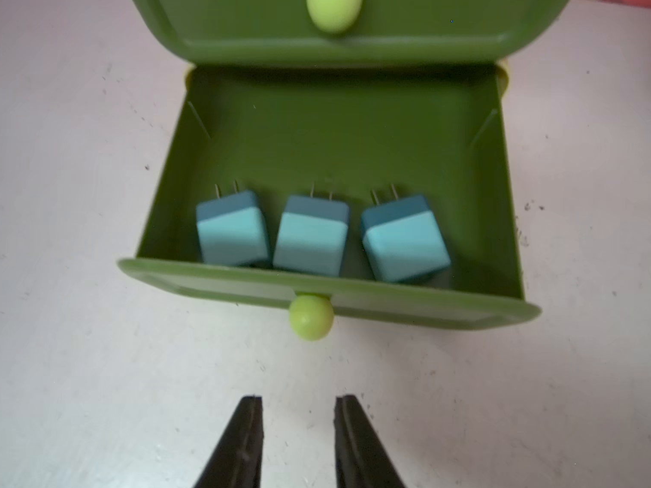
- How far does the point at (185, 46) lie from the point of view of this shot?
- Close to 13.7 cm.
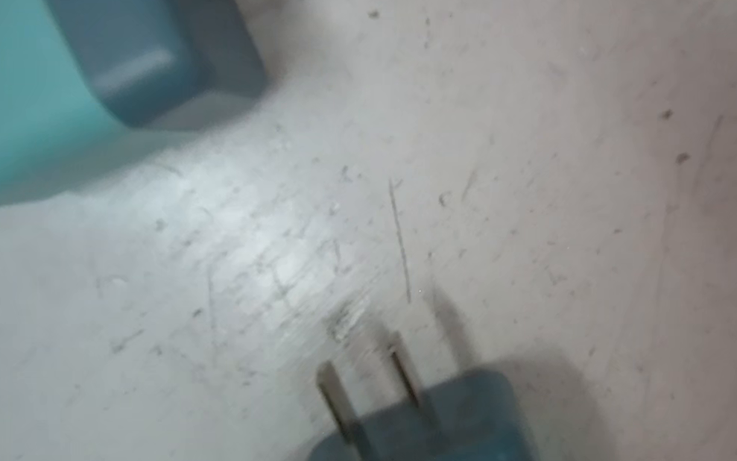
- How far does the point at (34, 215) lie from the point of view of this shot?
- Close to 10.3 cm.
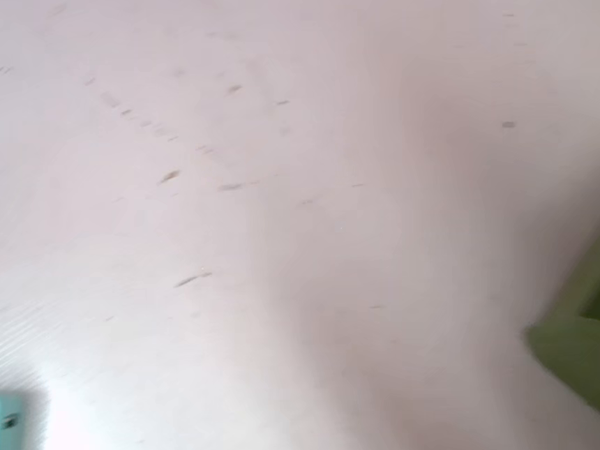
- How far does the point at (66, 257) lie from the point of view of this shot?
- Close to 23.5 cm.
